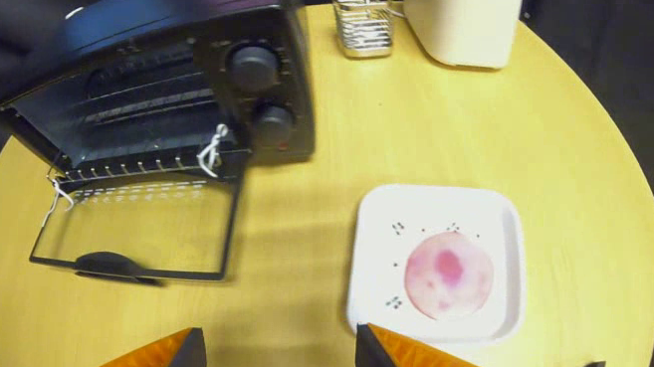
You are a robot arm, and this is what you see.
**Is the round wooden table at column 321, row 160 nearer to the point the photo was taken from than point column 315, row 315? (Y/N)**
N

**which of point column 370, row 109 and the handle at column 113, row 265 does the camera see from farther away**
point column 370, row 109

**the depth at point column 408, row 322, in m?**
0.245 m

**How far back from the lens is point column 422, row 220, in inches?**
11.4 in

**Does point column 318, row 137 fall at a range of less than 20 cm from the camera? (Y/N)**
N

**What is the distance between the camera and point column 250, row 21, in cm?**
19.0 cm

